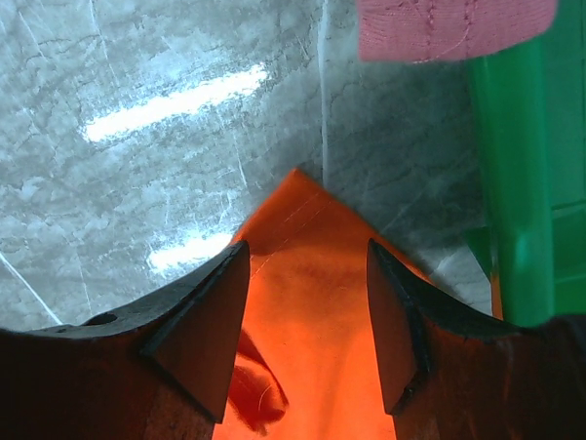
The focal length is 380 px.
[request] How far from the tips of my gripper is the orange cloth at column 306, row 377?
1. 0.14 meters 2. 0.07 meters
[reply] 2. 0.07 meters
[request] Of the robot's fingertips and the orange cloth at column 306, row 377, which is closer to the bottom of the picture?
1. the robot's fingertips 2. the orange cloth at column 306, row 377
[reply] 2. the orange cloth at column 306, row 377
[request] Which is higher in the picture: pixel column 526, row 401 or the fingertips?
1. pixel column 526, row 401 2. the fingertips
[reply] 2. the fingertips
